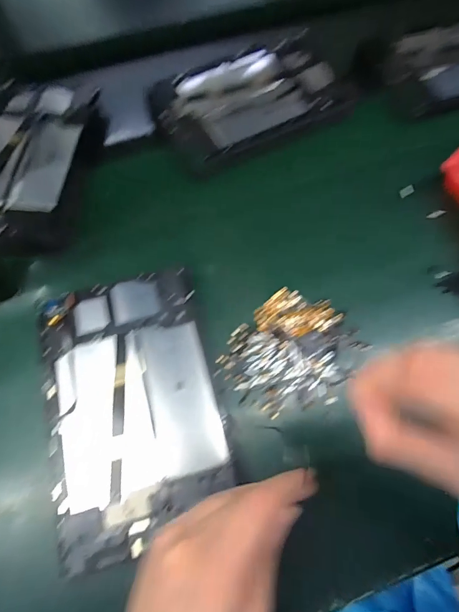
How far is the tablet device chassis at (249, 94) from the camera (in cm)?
45.4
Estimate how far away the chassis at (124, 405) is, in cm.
31.9
